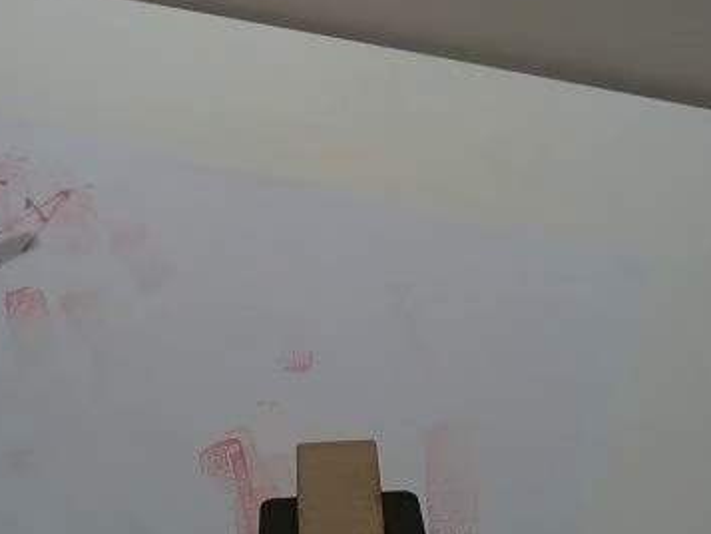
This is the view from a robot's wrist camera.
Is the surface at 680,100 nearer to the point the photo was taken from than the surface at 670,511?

nope

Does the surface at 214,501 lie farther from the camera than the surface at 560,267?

nope

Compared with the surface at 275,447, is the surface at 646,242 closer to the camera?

nope

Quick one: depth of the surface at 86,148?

29.9 cm

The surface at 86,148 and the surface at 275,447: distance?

15.0 cm

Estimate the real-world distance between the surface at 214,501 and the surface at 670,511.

12.1 cm

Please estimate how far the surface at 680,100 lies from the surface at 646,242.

9.3 cm

